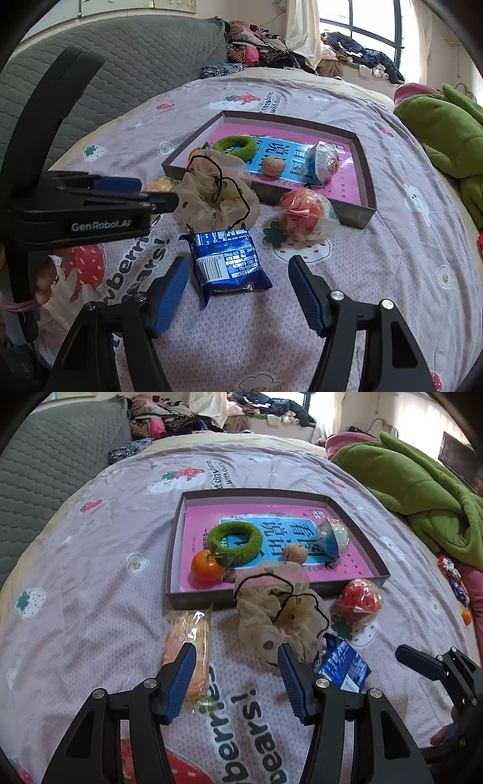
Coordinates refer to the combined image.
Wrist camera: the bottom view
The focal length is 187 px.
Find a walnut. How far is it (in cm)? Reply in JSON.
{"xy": [294, 553], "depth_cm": 21.4}
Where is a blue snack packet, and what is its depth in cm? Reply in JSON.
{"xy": [344, 666], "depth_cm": 13.2}
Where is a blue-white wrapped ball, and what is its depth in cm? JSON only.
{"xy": [332, 537], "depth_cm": 21.9}
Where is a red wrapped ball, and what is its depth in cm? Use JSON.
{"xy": [359, 597], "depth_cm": 15.8}
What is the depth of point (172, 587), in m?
0.193
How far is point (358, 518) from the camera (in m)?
0.339
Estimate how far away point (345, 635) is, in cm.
17.9
